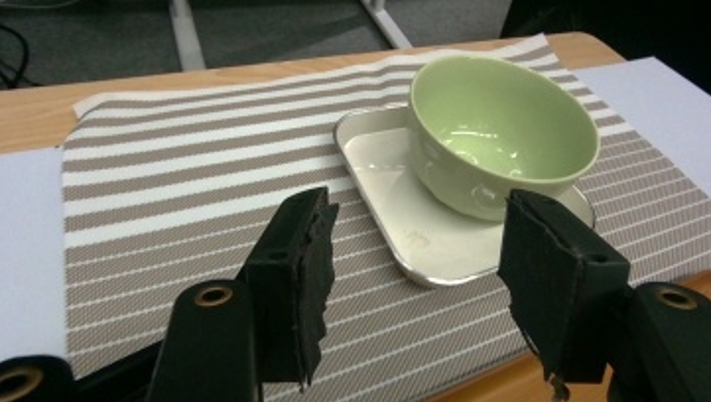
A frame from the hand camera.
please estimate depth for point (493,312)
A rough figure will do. 24 centimeters
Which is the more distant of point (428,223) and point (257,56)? point (257,56)
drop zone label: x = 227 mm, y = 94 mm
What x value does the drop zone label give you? The drop zone label gives an x value of 227 mm.
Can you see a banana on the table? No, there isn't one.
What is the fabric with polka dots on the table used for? The cloth-like mat on the table has stripes, not polka dots, and it lies under the other items.
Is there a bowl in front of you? Yes, there is.
